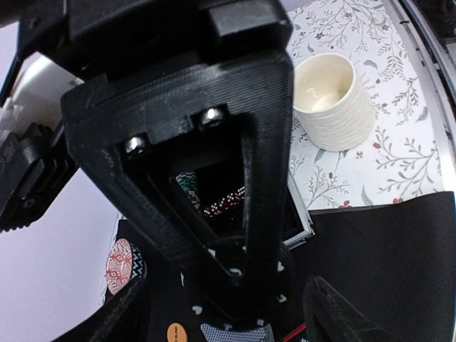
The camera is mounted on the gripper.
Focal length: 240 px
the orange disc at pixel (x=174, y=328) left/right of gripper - left
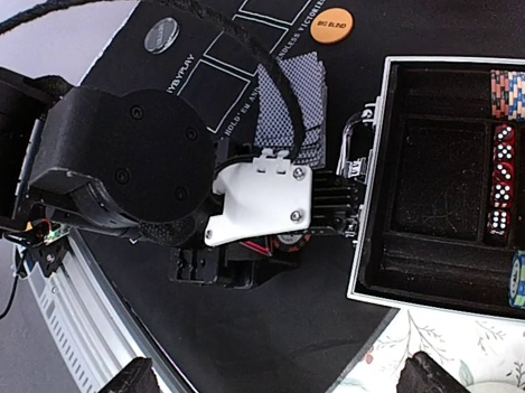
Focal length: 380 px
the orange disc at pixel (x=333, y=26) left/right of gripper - right
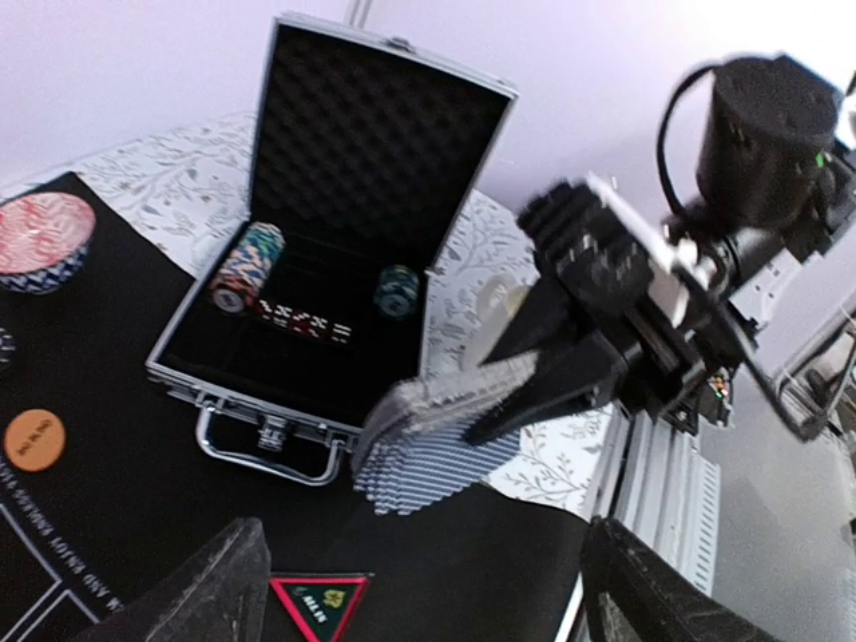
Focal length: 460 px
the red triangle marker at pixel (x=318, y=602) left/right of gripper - left
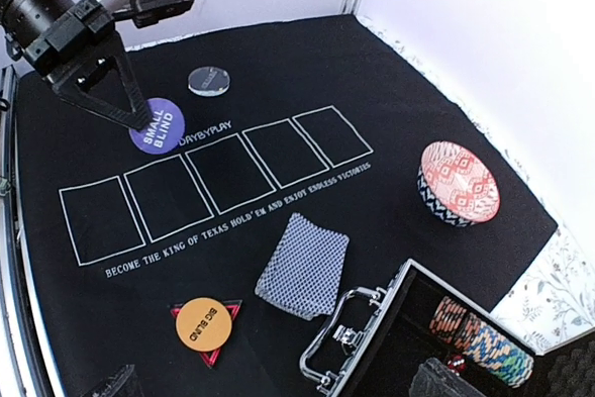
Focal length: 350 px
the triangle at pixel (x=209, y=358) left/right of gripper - left
